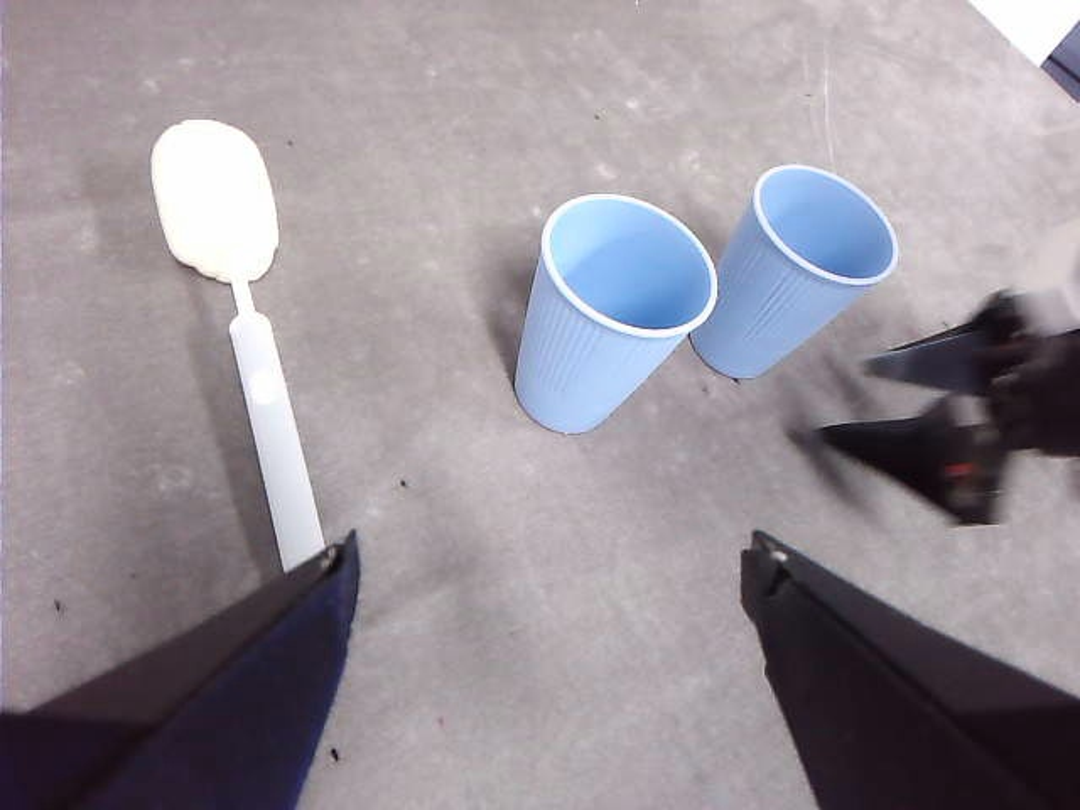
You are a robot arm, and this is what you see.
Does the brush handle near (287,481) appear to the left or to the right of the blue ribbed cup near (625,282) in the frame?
left
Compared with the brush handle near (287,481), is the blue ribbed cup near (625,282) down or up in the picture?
up
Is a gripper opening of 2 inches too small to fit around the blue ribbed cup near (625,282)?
yep
